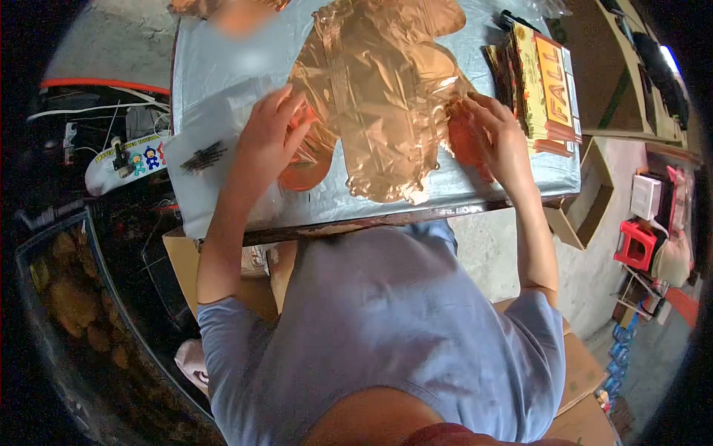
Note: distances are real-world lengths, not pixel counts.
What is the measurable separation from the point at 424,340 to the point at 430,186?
247 mm

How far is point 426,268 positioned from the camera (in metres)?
0.259

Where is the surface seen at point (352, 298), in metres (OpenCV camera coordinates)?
(-0.011, 0.084, 0.239)

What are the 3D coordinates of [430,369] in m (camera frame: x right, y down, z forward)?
(0.060, 0.131, 0.163)

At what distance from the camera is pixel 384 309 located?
221 millimetres

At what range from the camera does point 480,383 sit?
0.147 m

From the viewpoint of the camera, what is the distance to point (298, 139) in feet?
0.907

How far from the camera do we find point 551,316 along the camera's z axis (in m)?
0.213

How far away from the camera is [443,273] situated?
24.7 cm

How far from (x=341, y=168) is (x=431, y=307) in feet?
0.822

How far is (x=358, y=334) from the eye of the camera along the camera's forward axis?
0.675ft

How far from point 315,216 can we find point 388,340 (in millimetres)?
247

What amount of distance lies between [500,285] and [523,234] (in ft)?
3.947

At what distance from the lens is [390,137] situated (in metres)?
0.345

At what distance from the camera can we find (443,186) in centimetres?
36.1

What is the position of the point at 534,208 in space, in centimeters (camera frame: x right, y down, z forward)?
(24.4, -1.7, 25.5)

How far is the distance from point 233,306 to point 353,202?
0.248 meters
